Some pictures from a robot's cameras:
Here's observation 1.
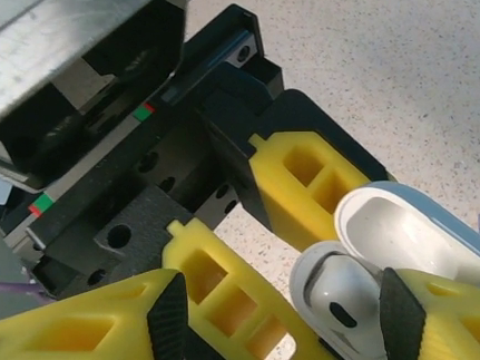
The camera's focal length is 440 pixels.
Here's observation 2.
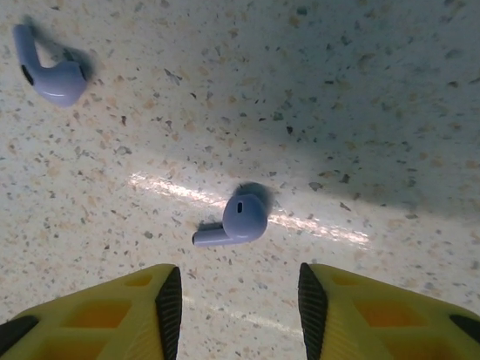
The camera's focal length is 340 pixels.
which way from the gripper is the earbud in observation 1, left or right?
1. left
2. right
2

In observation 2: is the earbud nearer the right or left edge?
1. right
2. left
2

